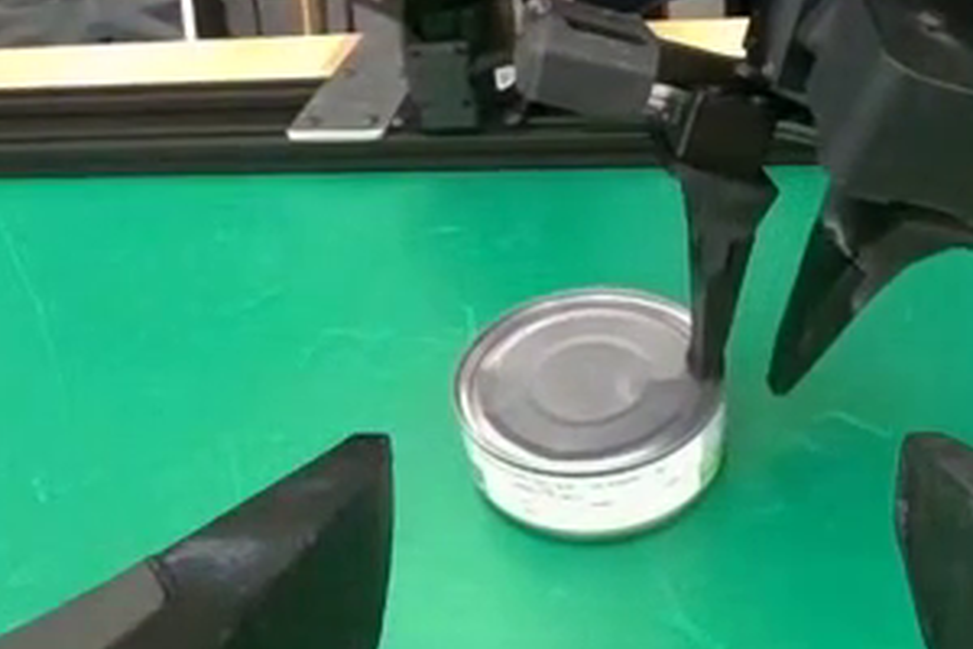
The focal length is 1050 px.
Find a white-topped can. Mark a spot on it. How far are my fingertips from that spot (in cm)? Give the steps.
Where the fingertips would meet: at (657, 474), depth ≈ 11.0 cm
White-topped can: at (591, 416), depth ≈ 31.7 cm
Forward = object depth − fingertip depth = 31.7 − 11.0 = 20.7 cm
Right of the fingertips ≈ -0.1 cm
Down from the fingertips ≈ 1.9 cm
Distance = √(forward² + right² + down²) = √(20.7² + (-0.1)² + 1.9²) = 20.8 cm
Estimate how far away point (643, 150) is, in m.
0.49
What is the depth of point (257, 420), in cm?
37.9
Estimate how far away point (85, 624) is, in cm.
6.4
